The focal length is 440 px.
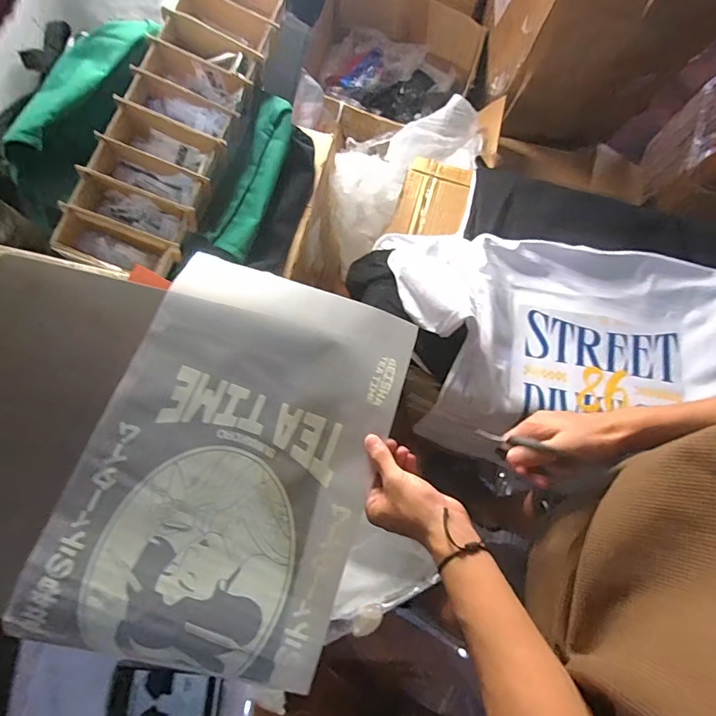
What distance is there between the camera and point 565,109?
1370 millimetres

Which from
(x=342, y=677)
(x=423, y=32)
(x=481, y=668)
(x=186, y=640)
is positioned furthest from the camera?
(x=423, y=32)

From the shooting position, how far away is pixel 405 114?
1402mm

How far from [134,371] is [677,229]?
1.153 meters

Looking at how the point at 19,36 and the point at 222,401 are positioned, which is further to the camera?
the point at 19,36

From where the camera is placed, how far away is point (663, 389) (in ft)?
2.767

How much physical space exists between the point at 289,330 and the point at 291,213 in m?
0.402

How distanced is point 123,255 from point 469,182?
28.57 inches

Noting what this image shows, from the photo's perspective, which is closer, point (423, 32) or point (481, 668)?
point (481, 668)

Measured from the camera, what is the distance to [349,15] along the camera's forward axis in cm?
141.9

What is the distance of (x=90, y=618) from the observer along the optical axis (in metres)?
0.450

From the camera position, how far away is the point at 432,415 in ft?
3.028

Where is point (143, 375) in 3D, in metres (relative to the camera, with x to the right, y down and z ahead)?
(-0.251, 0.020, 0.517)

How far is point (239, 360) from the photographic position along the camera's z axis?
0.524m

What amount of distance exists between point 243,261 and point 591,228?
771mm

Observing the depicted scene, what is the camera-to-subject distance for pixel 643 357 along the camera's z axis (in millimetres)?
881

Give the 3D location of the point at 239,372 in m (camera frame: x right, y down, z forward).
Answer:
(-0.140, 0.017, 0.522)

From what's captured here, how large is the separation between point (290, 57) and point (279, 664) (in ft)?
4.122

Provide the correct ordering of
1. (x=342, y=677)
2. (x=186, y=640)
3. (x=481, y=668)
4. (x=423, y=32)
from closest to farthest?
(x=481, y=668) → (x=186, y=640) → (x=342, y=677) → (x=423, y=32)

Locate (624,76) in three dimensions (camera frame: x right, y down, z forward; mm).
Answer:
(753, -796, 1249)

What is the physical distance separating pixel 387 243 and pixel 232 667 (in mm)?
771

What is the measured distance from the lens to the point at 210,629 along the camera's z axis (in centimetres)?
45.5

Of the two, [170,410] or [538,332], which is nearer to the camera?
[170,410]
